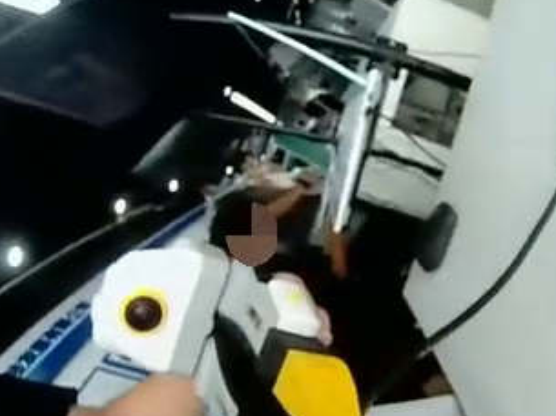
Query: How far back from the lens is the spot at column 157, row 216?
Result: 3.93 m
Query: What depth would a depth sensor at the camera report for the spot at column 540, row 84?
Result: 0.33 m
Query: Pick the farther one: the spot at column 369, row 52 or the spot at column 473, row 256.
Result: The spot at column 369, row 52
Query: I want the one farther from the camera, the spot at column 35, row 311 or the spot at column 53, row 247.
Result: The spot at column 53, row 247
Query: If I'm looking through this camera, how far away is the spot at column 75, row 354?
Result: 1.82 m
Query: Say how far the spot at column 35, row 311 is from the spot at column 473, row 256.
Result: 2.57 m
Query: Roughly how far is the spot at column 157, row 216 from the spot at column 369, row 52 in the actual scene?
Result: 3.59 m
